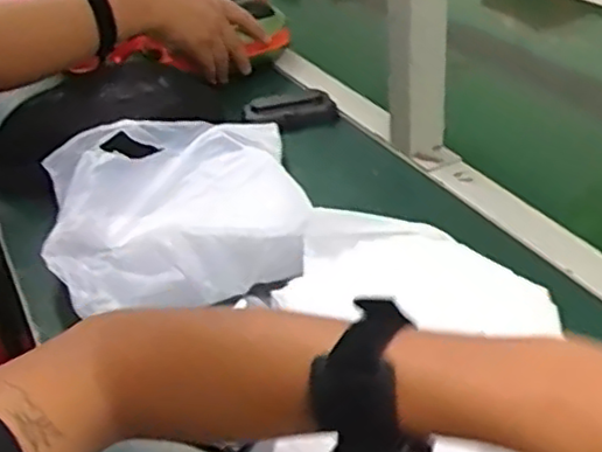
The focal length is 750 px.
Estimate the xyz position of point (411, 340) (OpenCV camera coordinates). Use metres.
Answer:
(0.046, 0.048, 0.315)

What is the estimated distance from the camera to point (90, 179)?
71.2 cm

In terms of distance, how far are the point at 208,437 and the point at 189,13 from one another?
68.0cm

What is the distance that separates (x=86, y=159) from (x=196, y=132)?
13.1 centimetres

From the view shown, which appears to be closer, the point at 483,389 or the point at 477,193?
the point at 483,389

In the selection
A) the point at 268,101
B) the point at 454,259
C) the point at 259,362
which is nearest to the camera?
the point at 259,362

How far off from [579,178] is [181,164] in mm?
647

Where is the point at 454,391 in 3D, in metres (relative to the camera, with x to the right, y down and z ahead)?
(0.059, 0.064, 0.291)

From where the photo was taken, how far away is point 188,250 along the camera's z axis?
624 millimetres

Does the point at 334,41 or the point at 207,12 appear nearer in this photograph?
the point at 207,12

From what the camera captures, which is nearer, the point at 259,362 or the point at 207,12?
the point at 259,362

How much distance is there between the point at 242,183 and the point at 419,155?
190 mm

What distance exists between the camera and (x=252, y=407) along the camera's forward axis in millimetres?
339

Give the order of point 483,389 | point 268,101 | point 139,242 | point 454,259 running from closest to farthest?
point 483,389 < point 454,259 < point 139,242 < point 268,101

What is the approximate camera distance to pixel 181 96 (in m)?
0.99

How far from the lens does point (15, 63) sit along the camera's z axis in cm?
82.0

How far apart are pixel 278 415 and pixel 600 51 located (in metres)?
1.14

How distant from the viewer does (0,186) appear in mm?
840

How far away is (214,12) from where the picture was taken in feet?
3.06

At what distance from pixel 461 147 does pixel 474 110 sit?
0.177 feet

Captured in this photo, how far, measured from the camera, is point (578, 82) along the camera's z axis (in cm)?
133.0

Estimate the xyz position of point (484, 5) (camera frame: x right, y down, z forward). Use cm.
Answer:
(32.9, -39.6, 138.0)

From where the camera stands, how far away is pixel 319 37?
76.35 inches
